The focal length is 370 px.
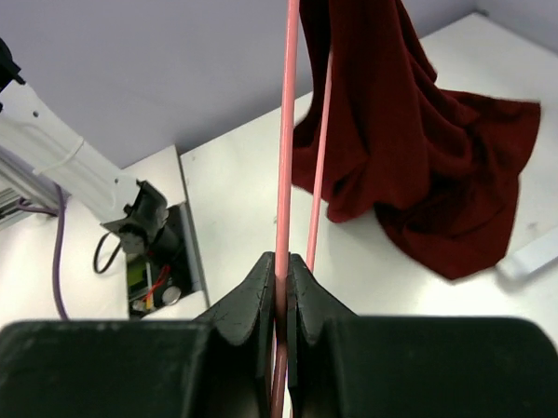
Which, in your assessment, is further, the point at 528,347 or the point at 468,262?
the point at 468,262

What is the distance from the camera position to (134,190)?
0.509 metres

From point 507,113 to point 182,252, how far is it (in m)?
0.568

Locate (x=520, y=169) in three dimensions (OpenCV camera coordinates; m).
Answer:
(0.344, -0.056, 0.516)

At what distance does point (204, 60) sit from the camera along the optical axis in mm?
704

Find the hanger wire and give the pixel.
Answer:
(288,128)

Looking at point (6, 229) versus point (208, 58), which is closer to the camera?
point (208, 58)

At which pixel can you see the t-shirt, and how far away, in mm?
(405,145), 345 mm

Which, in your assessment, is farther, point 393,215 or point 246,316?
point 393,215

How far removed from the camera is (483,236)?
47.2 centimetres

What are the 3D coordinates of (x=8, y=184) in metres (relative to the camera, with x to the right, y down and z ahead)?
(-0.543, -0.049, 0.732)

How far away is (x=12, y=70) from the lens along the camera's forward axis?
375 mm

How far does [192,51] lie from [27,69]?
28.0 cm

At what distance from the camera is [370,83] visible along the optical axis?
0.972ft

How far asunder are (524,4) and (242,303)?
2.815ft

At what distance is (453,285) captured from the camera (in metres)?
0.451

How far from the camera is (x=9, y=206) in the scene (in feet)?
2.836

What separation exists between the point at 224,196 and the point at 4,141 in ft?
1.126

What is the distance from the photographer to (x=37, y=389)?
30mm
